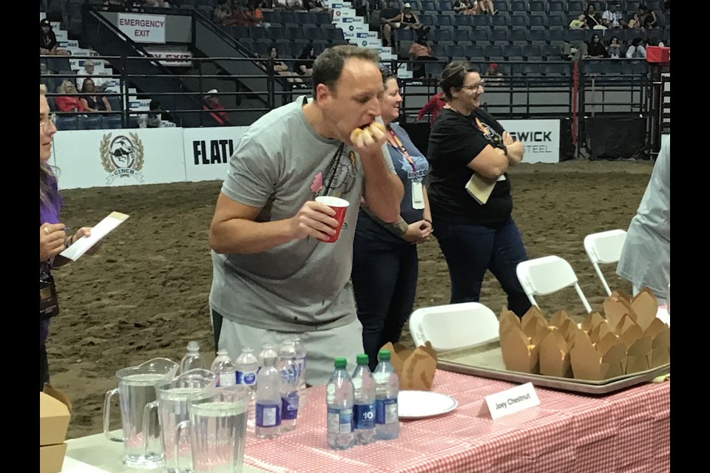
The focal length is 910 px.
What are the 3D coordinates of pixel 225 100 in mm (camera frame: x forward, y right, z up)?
(16953, -2409, 2533)

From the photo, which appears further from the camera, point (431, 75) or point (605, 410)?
point (431, 75)

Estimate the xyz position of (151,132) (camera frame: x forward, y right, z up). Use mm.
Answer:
(11930, -2652, 1357)

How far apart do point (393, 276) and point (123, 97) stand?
33.3 feet

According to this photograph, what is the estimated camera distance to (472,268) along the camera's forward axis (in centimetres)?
451

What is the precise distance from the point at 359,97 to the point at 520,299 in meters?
2.30

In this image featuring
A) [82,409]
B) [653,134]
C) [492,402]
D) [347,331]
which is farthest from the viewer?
[653,134]

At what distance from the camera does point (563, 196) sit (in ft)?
36.4

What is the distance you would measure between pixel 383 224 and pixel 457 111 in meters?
0.83

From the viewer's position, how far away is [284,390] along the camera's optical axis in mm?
2215

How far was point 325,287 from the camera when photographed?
9.27 ft

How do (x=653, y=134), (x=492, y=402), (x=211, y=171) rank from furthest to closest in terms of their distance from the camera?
(x=653, y=134), (x=211, y=171), (x=492, y=402)

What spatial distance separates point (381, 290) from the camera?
4004 mm

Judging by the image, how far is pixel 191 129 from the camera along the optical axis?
12.4m

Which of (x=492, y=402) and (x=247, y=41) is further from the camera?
(x=247, y=41)

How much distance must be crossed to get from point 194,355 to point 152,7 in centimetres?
1741

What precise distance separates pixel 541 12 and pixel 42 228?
21020 millimetres

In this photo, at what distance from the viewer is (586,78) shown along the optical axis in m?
17.4

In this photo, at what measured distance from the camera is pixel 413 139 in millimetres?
14008

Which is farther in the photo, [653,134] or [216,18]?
[216,18]

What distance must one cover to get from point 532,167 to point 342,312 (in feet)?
40.0

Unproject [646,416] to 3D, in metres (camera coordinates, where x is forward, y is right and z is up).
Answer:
(2.56, 0.82, -0.51)

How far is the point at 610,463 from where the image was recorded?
2.47 metres
